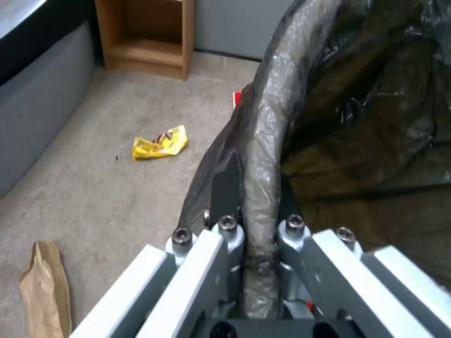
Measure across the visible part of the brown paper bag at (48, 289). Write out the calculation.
Physical size ≈ 9.7 cm
Edges: (21, 294), (68, 286)
Size in pixels = √((68 - 21)² + (294 - 286)²) = 48 px
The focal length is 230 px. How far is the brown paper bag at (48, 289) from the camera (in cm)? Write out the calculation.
Depth = focal length · physical size / size in pixels = 230 · 9.7 / 48 = 46.5 cm
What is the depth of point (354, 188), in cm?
24.3
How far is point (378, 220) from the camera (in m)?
0.233
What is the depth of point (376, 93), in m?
0.206
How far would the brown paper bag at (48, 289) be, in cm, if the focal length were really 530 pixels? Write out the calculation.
Depth = focal length · physical size / size in pixels = 530 · 9.7 / 48 = 107.1 cm
